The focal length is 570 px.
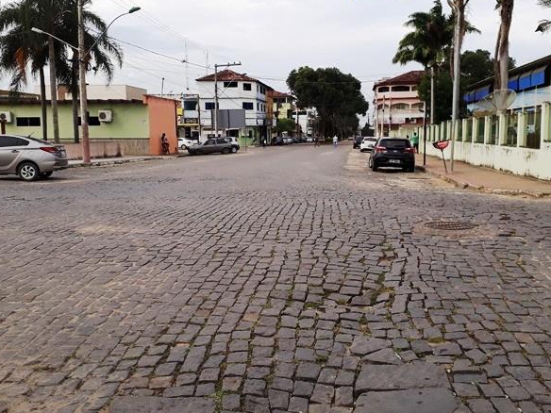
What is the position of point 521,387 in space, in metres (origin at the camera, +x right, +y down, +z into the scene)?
(1.52, 1.12, 3.52)

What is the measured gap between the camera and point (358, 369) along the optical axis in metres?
3.88

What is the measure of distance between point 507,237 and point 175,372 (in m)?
5.89

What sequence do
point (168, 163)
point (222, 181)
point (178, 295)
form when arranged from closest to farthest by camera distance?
point (178, 295) → point (222, 181) → point (168, 163)

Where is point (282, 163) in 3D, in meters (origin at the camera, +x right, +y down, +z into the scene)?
(0.38, -2.26, 30.17)

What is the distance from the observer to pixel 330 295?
543 cm

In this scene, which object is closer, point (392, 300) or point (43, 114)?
point (392, 300)

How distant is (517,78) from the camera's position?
37723 mm

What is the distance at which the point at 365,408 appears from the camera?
3.37 m

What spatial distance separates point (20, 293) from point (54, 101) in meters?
32.6

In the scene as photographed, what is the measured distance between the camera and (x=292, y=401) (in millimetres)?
3446

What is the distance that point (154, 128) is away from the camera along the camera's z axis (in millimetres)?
44860

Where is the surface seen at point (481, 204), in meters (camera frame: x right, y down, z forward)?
(4.41, -0.05, 12.14)

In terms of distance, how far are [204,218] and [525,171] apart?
12637 mm

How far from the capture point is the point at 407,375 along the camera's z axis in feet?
12.3

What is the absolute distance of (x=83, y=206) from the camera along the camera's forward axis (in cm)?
1216

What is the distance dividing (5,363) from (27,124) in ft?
141

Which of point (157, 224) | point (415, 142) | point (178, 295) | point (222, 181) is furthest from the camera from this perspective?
point (415, 142)

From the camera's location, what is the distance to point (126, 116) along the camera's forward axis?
42963mm

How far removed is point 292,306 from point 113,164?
28557mm

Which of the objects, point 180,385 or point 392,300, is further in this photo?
point 392,300

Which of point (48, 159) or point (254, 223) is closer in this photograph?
point (254, 223)

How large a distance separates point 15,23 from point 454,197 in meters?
30.2
